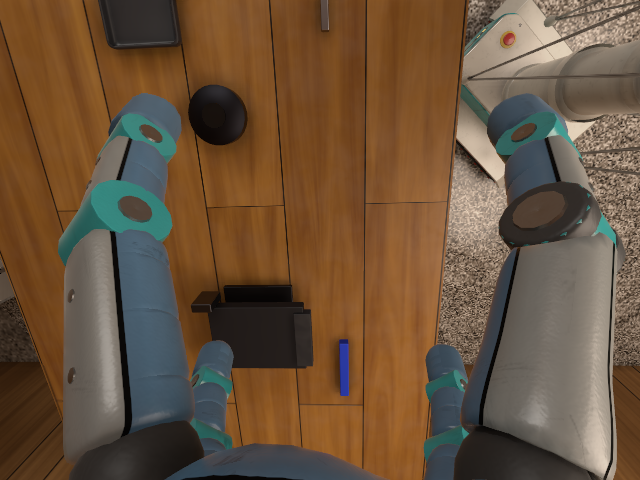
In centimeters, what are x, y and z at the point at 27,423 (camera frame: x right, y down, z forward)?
(-127.6, 80.0, 144.7)

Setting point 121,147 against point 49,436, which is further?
point 49,436

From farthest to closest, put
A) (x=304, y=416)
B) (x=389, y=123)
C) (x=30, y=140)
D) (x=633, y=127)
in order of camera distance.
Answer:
(x=633, y=127)
(x=304, y=416)
(x=30, y=140)
(x=389, y=123)

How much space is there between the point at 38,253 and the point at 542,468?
825mm

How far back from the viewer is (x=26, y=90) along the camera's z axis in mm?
541

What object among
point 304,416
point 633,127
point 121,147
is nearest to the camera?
point 121,147

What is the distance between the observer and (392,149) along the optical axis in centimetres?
54.1

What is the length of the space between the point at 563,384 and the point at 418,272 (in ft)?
1.931

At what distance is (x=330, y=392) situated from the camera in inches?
27.94

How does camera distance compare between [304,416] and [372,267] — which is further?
[304,416]

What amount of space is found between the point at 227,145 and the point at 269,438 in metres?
0.650

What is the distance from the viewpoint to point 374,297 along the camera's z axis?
24.81 inches

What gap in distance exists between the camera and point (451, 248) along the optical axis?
4.920 feet

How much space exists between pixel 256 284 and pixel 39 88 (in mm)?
480

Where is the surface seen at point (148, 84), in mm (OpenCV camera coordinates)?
(-273, -248, 528)

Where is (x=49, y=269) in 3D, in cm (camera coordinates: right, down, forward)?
(-52.9, 5.8, 64.8)

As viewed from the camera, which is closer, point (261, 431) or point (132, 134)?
point (132, 134)

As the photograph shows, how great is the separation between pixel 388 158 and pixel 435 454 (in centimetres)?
49.4

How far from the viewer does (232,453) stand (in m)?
0.034

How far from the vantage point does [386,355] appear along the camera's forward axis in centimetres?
67.1

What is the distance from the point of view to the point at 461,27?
0.480 meters

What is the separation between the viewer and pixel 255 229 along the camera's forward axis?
598mm

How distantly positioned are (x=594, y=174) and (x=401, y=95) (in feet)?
4.311
